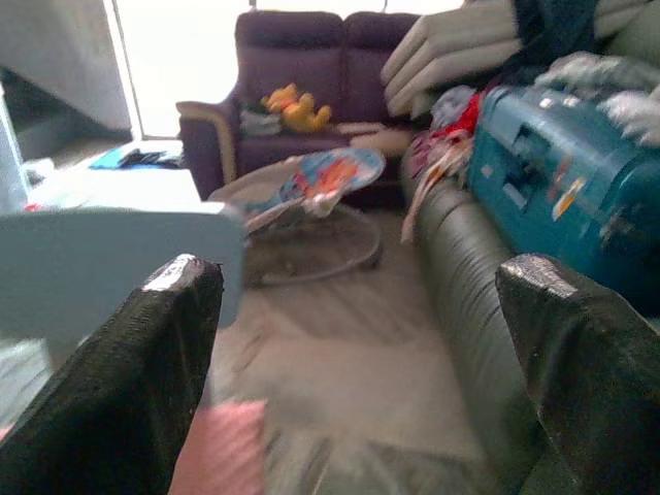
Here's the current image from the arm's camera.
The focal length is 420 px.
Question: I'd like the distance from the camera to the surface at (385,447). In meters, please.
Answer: 0.95 m.

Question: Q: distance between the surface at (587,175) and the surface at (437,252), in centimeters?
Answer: 47 cm.

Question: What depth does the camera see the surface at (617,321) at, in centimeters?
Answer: 7 cm.

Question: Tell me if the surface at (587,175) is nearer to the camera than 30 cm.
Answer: No.

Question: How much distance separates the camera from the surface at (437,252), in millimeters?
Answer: 1058 mm.

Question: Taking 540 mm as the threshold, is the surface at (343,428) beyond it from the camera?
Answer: Yes.

